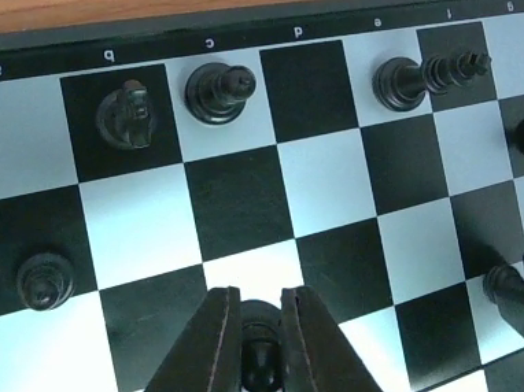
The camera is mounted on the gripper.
Tell me the distance from the viewpoint to the small black pawn at (45, 274). Use cm. Digits only.
14.7
Tell me how wide the small black pawn at (45, 274) is. Use cm. Digits only.
1.5
